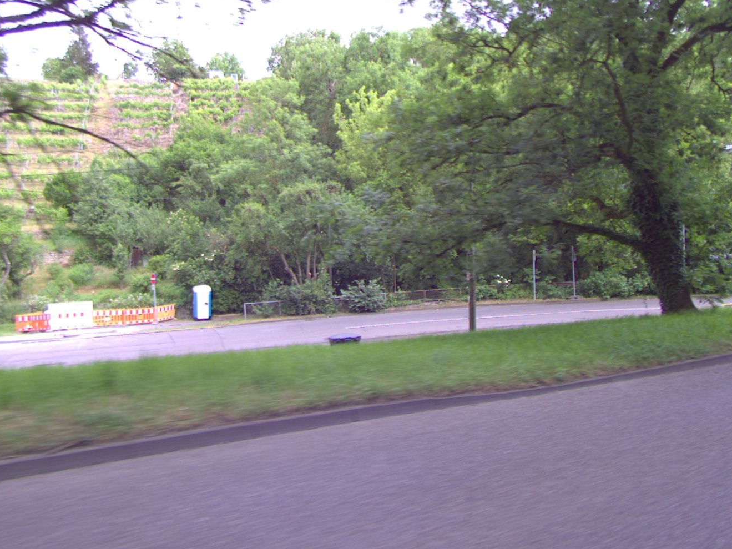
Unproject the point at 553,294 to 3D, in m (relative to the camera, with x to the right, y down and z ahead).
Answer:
(10.83, 1.08, 33.30)

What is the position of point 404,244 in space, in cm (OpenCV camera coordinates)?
(88, -69, 1312)

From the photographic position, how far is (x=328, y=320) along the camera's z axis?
2790 centimetres

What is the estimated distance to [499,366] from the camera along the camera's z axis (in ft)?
22.1

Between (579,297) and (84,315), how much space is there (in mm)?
30403

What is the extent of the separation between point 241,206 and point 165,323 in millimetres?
9320

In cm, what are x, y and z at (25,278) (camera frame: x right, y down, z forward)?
(-2530, 34, 3820)

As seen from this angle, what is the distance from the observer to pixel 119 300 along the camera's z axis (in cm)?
3590

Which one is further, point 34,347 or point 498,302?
point 498,302

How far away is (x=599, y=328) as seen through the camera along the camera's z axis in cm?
941

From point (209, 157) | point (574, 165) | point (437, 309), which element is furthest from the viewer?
point (209, 157)

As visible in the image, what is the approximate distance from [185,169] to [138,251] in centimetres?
1033

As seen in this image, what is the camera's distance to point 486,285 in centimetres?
3307

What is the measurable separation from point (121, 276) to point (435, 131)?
127 feet

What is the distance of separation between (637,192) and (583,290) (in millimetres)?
19959

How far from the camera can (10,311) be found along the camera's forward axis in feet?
109

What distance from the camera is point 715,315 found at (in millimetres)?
11632

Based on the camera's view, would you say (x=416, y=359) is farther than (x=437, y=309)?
No

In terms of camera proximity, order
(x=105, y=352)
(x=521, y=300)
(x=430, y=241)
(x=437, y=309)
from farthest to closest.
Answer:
(x=521, y=300), (x=437, y=309), (x=105, y=352), (x=430, y=241)

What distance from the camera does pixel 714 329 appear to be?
407 inches

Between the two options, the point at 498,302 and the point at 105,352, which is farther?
the point at 498,302

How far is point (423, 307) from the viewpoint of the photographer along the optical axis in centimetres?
3096

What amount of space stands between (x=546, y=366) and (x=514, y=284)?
1076 inches
